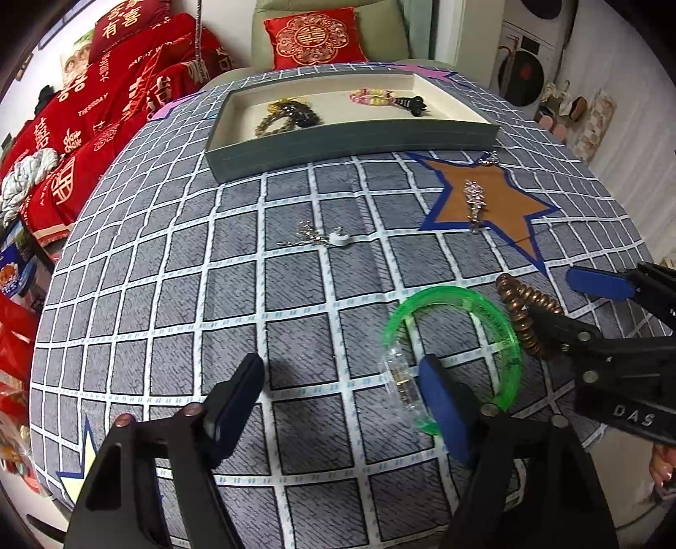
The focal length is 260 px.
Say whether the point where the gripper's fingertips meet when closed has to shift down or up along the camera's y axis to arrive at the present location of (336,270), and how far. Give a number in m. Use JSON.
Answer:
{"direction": "up", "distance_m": 0.045}

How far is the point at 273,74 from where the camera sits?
0.413 metres

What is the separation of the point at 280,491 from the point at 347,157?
24.1 centimetres

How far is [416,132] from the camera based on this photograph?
0.198 meters

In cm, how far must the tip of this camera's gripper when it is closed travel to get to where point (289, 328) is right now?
3.0

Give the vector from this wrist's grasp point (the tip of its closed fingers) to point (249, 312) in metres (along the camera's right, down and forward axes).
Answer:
(-0.050, -0.022, 0.008)

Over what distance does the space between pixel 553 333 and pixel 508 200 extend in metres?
0.134

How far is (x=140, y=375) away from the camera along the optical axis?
118 mm

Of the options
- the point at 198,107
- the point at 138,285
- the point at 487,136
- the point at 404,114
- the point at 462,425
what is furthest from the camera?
the point at 198,107

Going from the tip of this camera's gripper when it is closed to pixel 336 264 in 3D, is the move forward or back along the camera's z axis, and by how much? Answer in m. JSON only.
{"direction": "forward", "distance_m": 0.022}

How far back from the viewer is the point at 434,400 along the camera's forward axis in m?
0.091

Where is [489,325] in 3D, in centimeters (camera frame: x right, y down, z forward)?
(8.4, 2.1, 12.9)

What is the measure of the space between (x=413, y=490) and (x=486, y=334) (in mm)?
91

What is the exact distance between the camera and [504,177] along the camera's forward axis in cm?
20.1

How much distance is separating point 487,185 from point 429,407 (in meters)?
0.195

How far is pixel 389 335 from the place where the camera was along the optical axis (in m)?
0.122

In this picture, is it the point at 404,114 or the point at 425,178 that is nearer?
the point at 425,178

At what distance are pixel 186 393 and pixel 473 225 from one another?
0.212 m

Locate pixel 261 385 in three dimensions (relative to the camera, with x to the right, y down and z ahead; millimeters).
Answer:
(-34, 41, 103)

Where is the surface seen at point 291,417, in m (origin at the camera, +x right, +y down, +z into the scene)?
(-0.023, 0.061, 0.111)

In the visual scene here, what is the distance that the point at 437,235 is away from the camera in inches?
6.42

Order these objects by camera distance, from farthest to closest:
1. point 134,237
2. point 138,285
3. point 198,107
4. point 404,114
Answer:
1. point 198,107
2. point 404,114
3. point 134,237
4. point 138,285

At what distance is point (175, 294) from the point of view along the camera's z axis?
0.145 meters

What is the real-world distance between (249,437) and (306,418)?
0.030m

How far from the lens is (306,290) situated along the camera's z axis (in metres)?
0.145

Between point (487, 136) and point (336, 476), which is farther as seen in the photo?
point (487, 136)

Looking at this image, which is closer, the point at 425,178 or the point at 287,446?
the point at 287,446
